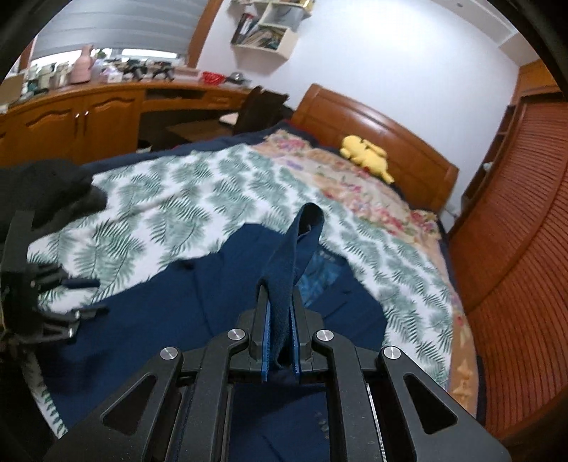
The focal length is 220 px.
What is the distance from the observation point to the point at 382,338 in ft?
1.358

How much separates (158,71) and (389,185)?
6.053 feet

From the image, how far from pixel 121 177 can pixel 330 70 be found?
1822mm

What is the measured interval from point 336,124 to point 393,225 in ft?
3.376

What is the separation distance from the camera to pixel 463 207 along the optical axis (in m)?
1.341

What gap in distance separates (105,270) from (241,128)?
1.181 meters

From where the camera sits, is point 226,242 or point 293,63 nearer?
point 226,242

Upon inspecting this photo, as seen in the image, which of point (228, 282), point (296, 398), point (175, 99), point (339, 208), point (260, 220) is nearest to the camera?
point (296, 398)

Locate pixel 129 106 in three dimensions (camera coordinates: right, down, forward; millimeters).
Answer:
(-815, -708, 831)

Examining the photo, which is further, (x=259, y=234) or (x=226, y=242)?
(x=259, y=234)

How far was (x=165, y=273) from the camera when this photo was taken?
0.374 meters

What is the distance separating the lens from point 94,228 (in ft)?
1.192

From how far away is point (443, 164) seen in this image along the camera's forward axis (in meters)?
1.350

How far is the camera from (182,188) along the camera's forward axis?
590 mm

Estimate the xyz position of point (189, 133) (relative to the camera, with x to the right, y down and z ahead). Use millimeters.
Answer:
(-577, -668, 1232)

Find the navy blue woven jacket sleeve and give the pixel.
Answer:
(284, 280)

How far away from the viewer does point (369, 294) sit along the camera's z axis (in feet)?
1.711

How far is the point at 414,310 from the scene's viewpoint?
0.538 meters
